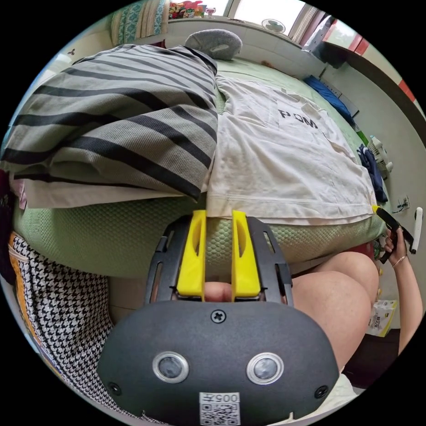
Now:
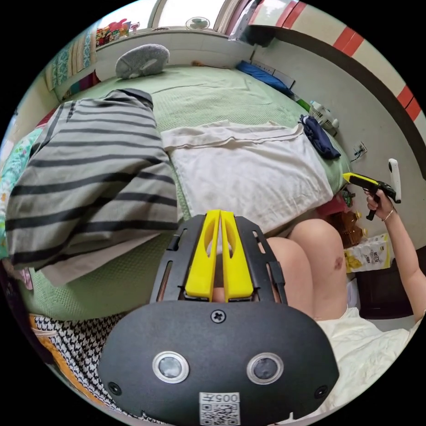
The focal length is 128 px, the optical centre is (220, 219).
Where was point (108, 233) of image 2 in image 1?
[94, 156]
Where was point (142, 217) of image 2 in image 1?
[153, 157]
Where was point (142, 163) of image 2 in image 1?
[182, 97]
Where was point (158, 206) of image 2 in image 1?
[182, 153]
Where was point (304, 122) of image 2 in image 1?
[363, 152]
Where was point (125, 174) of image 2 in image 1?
[155, 99]
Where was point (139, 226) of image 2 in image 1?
[143, 168]
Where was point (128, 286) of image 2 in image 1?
[109, 251]
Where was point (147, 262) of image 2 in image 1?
[141, 231]
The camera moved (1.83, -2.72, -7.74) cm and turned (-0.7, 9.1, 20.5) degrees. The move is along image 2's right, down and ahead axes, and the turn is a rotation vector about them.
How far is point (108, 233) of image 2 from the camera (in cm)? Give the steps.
In image 1: (94, 156)
Lens distortion: too large to triangulate
Estimated depth ~ 12.3 cm
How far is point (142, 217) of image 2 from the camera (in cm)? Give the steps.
In image 1: (153, 157)
Lens distortion: too large to triangulate
Estimated depth ~ 16.3 cm
